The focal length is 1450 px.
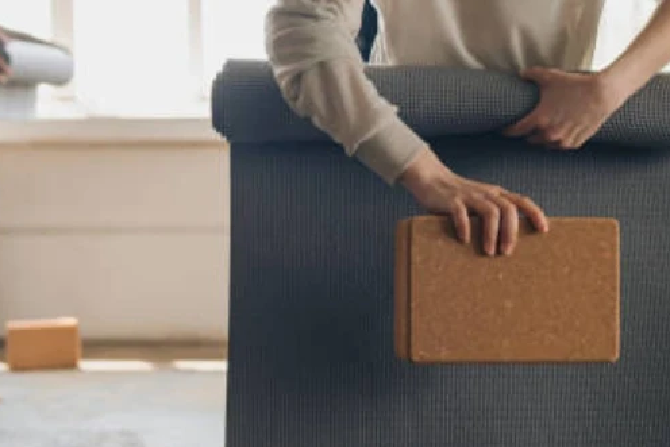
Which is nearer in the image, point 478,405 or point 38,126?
point 478,405

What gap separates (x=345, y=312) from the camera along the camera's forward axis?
5.82 ft

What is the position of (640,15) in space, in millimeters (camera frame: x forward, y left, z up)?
(5730, -1213, 826)

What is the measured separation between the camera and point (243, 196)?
1.77 metres

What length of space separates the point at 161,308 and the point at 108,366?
621 millimetres

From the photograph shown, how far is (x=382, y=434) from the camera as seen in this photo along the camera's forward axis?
176 cm

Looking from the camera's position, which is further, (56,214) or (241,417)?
(56,214)

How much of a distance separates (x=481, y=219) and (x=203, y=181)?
4.18 meters

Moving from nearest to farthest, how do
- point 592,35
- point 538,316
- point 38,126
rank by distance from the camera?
point 538,316, point 592,35, point 38,126

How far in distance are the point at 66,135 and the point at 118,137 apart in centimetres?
19

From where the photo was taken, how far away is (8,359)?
16.7 ft

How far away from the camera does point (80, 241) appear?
571cm

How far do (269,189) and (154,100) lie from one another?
415 centimetres

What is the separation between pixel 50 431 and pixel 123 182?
1.87 meters

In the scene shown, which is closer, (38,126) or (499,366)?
(499,366)

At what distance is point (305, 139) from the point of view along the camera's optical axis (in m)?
1.75

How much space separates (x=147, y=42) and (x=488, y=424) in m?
4.30

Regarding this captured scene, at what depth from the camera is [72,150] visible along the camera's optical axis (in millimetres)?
5671

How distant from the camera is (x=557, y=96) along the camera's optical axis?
1.69 meters

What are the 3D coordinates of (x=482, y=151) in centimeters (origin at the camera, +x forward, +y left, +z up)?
(178, -18, 9)

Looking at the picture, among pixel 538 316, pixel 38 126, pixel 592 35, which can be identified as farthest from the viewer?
pixel 38 126

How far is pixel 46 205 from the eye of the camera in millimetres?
5689

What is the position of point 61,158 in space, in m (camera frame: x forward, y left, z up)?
(5.67, 1.05, 0.25)
